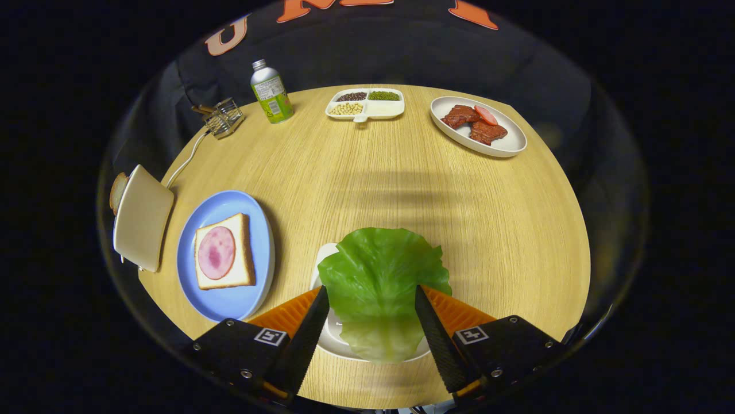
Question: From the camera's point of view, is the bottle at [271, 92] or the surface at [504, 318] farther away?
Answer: Between the surface at [504, 318] and the bottle at [271, 92], the more distant from the lens is the bottle at [271, 92].

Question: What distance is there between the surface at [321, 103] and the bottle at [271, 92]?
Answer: Going straight from the surface at [321, 103] to the bottle at [271, 92] covers 13.7 centimeters.

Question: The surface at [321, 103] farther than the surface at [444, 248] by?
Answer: From the camera, the surface at [321, 103] is more distant than the surface at [444, 248] by 17.0 centimeters.

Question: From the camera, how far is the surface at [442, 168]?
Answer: From the viewpoint of this photo, the surface at [442, 168] is 24.8 centimeters away.

